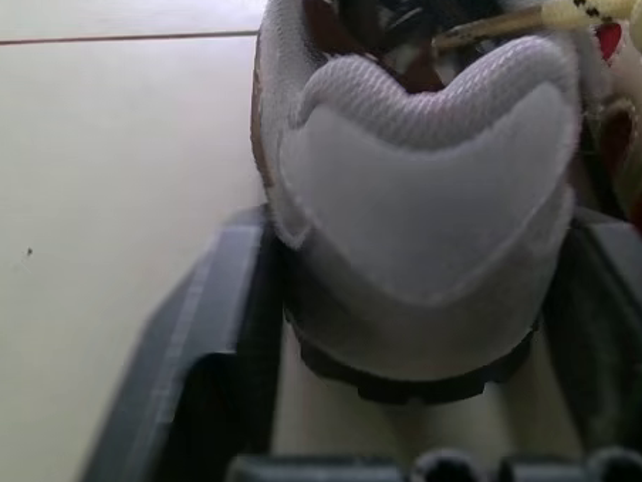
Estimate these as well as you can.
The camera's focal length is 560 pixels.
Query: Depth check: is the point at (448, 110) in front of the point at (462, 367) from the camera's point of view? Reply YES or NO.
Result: YES
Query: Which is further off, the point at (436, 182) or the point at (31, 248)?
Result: the point at (31, 248)
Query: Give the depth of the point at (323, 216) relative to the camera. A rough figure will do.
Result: 71 mm
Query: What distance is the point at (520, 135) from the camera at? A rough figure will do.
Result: 63 mm
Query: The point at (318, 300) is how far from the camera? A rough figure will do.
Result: 80 mm
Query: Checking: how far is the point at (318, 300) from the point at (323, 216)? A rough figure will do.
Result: 15 mm
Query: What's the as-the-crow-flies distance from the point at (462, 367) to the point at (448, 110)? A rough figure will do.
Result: 40 mm
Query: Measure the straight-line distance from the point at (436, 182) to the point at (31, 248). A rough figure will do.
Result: 106 mm
